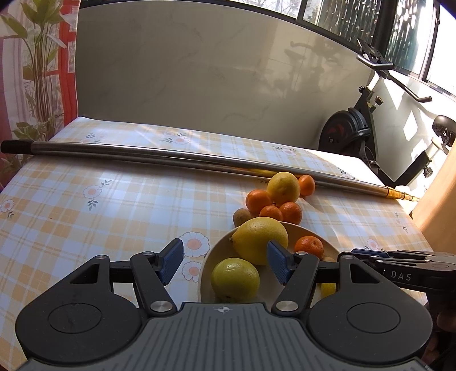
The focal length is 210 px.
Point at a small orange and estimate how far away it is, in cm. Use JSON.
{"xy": [292, 213], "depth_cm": 28.5}
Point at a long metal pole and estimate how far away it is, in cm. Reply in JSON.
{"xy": [214, 163], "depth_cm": 36.2}
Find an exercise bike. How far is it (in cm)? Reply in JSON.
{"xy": [347, 134], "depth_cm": 112.1}
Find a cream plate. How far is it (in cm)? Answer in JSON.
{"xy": [270, 290], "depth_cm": 21.6}
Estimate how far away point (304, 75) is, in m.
1.291
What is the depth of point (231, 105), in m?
1.426
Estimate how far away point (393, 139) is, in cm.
99.5
